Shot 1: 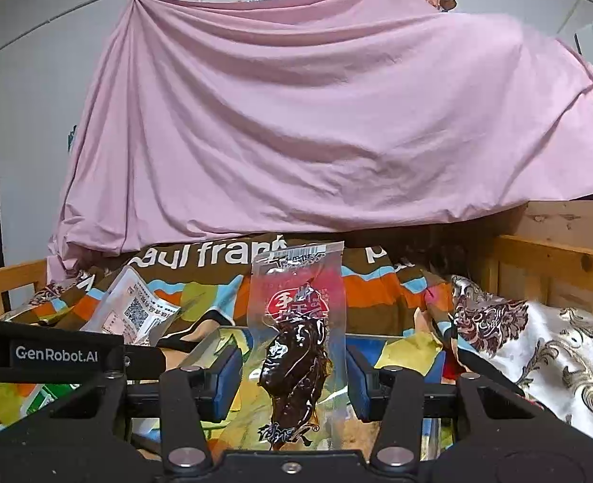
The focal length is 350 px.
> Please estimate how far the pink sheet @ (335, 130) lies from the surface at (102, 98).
About 29.7 inches apart.
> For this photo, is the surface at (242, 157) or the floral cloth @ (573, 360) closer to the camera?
The floral cloth @ (573, 360) sits closer.
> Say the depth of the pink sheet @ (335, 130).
The depth is 28.1 inches.
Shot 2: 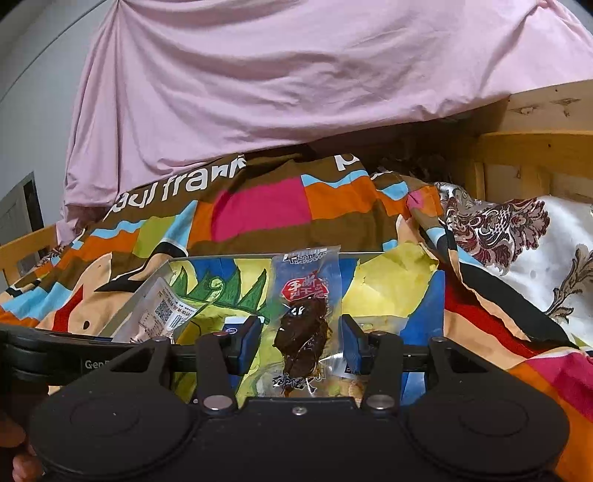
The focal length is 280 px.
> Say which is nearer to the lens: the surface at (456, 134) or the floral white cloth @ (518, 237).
The floral white cloth @ (518, 237) is closest.
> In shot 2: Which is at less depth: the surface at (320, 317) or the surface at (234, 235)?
The surface at (320, 317), by the look of it.
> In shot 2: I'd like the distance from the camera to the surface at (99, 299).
Approximately 12.7 inches.
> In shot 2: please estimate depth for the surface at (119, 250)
Approximately 15.4 inches.
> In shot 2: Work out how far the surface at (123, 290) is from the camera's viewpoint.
About 13.3 inches from the camera.
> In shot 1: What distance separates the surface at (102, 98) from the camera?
The depth is 36.8 inches.
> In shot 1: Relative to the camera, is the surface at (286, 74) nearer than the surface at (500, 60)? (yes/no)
No
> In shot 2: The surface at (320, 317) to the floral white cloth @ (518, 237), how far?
The distance is about 9.1 inches.
